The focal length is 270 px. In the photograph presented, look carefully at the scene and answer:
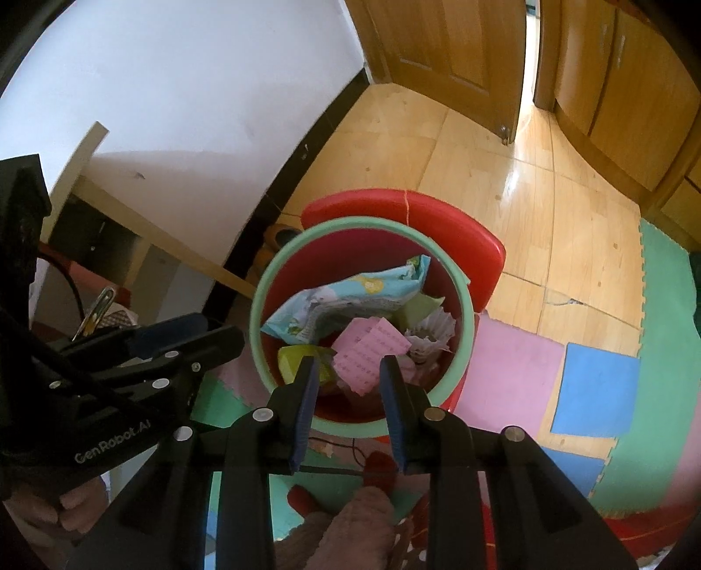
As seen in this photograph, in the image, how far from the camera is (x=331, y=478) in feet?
2.157

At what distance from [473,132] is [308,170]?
28.62 inches

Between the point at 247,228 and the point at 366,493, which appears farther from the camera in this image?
the point at 247,228

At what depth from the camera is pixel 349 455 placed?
67.5 centimetres

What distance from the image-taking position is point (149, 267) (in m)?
0.569

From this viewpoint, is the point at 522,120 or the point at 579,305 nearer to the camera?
the point at 579,305

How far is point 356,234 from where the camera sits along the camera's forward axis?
327mm

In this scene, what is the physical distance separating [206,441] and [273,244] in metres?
0.894

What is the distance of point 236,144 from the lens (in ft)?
2.403

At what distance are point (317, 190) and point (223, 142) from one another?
1.392 feet

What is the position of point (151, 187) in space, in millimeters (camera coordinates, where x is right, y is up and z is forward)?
(-539, 290, 536)

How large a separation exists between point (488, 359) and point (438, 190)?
0.579 m

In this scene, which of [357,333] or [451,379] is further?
[357,333]

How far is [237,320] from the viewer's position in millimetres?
918

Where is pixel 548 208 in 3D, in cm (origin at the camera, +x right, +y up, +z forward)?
(67.9, 29.4, 71.0)

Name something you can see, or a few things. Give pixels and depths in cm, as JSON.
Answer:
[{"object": "pink paper", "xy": [373, 351], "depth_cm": 27.2}, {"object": "red bin", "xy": [307, 246], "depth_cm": 32.9}]

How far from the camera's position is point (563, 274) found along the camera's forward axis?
64.0 centimetres

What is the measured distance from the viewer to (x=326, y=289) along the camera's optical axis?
26.9 cm
